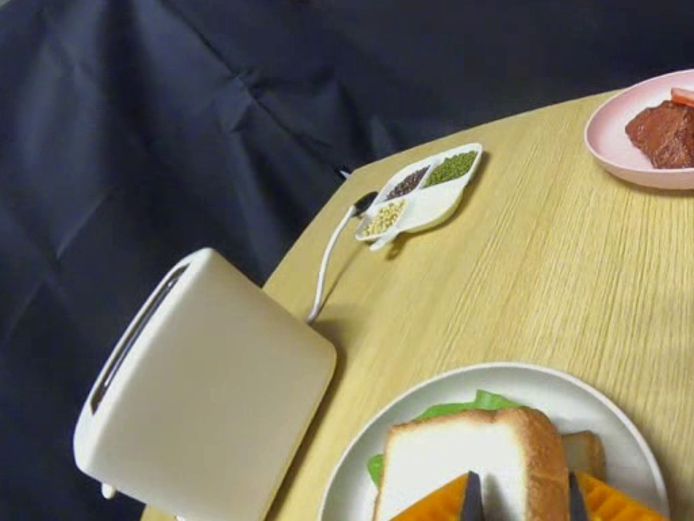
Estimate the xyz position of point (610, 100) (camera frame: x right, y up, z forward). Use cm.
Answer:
(25.4, 20.2, 37.7)

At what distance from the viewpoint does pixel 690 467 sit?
13.4 centimetres

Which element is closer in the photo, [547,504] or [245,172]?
[547,504]

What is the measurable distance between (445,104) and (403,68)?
11.9 cm

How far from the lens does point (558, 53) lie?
0.543 metres

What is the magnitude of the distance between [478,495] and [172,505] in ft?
0.836

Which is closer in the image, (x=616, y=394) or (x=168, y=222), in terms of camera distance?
(x=616, y=394)

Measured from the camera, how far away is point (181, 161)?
1044 mm

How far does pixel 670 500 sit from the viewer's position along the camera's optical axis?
13.0cm

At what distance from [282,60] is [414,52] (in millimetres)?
375

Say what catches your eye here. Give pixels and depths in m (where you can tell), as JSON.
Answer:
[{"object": "cream toaster", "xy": [203, 412], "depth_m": 0.299}, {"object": "white plate", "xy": [616, 432], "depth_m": 0.156}, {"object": "leafy greens", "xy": [479, 402]}, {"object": "small divided dish", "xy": [424, 192], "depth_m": 0.520}]

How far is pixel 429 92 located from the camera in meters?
0.797

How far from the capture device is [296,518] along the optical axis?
0.960ft

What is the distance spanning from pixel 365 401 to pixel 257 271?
864mm

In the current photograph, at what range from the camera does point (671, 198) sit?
0.869ft

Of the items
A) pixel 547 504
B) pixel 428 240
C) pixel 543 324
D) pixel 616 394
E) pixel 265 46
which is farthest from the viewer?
pixel 265 46

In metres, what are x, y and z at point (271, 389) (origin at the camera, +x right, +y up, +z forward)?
(-0.066, -0.111, 0.338)

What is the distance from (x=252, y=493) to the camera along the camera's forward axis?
0.302 metres
